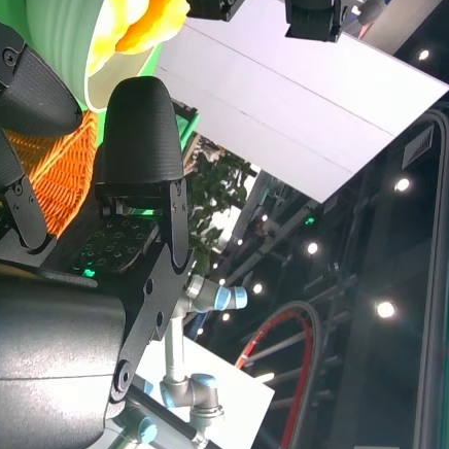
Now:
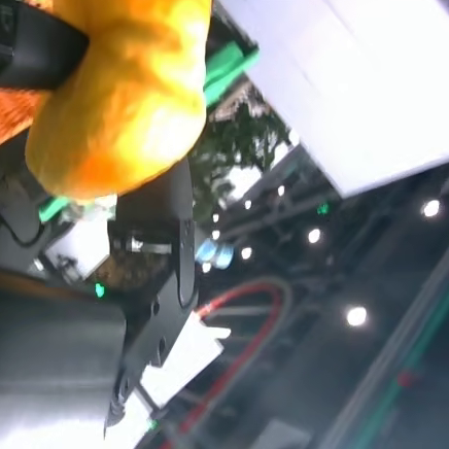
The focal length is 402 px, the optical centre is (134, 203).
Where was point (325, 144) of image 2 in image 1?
[286, 164]
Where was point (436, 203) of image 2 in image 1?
[404, 177]
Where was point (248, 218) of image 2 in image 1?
[245, 255]
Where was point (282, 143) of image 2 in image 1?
[248, 176]
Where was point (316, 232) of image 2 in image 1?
[313, 244]
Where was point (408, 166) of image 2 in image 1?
[363, 156]
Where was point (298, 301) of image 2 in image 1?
[324, 316]
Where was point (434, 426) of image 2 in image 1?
out of view
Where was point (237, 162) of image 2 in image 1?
[215, 207]
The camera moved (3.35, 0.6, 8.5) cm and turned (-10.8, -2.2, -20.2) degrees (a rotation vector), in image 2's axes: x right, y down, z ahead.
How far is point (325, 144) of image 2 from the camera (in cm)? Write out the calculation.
In image 1: (286, 164)
Lens distortion: small
Without the rotation = (286, 164) rotated by (10.8, 2.2, 20.2) degrees = (325, 147)
Shift in y = 147 - 144 = 3 px, too small to triangulate
Depth ~ 264.4 cm
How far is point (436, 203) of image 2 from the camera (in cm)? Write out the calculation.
In image 1: (404, 177)
Lens distortion: too large to triangulate
Depth ~ 424.0 cm
